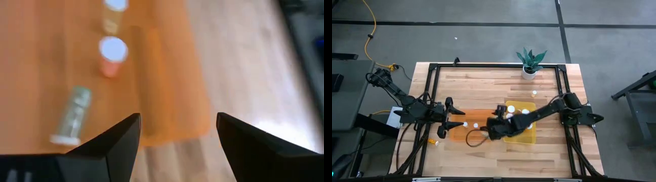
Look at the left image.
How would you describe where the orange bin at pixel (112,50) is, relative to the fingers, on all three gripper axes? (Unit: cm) 5.9 centimetres left / 3.7 centimetres up / 5.8 centimetres forward.
